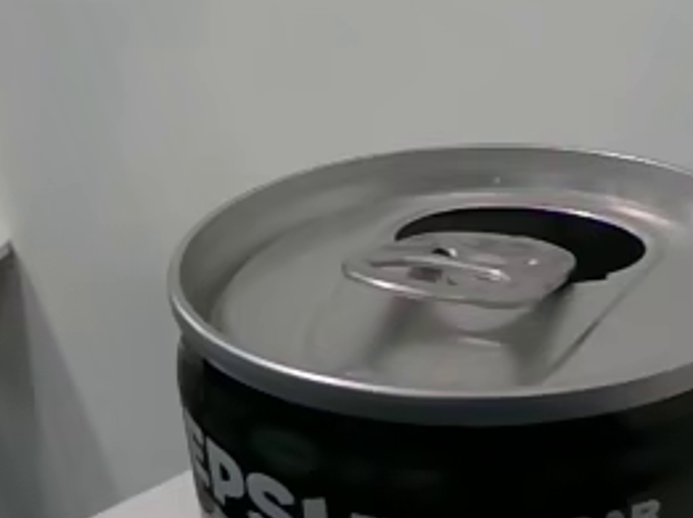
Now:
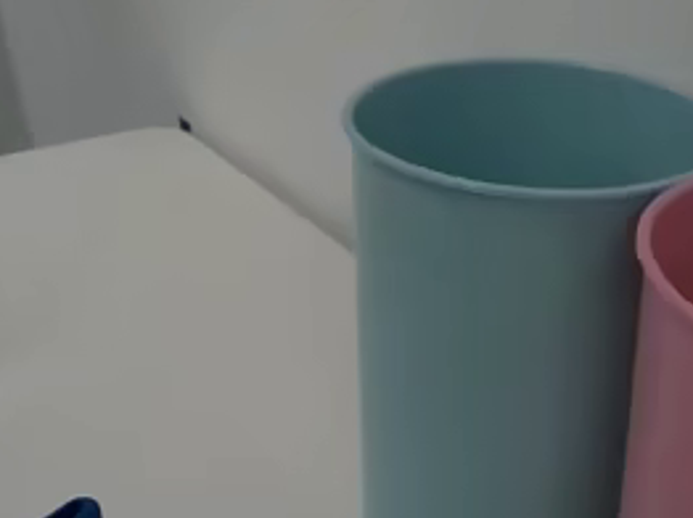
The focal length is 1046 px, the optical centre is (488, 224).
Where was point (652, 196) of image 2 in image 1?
out of view
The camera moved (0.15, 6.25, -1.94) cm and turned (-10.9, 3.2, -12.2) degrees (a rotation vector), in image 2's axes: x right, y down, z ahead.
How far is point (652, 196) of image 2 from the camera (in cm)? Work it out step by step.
Same point in image 1: out of view, so can't triangulate
Depth ≈ 38.5 cm
